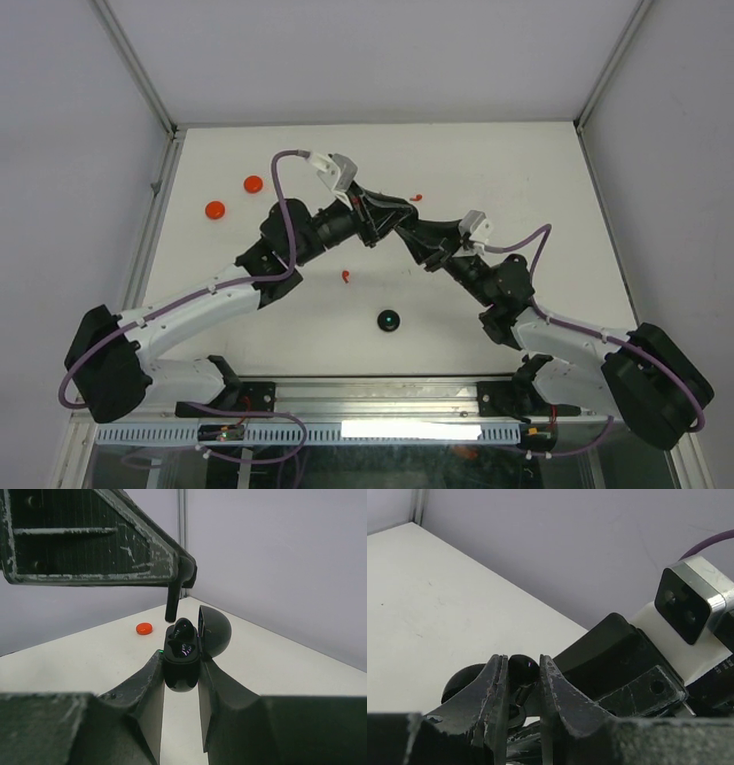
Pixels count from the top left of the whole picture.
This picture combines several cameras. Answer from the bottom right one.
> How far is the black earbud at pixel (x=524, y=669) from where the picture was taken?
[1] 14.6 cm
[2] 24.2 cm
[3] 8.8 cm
1
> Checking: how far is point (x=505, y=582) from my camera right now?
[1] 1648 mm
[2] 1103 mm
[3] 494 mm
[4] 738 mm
4
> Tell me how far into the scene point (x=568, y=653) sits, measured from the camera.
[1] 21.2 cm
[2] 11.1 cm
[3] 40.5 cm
1
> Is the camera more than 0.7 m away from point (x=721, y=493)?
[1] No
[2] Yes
1
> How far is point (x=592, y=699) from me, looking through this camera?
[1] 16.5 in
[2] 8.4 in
2
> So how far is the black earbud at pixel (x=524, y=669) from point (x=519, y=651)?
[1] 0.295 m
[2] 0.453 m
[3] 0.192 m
2
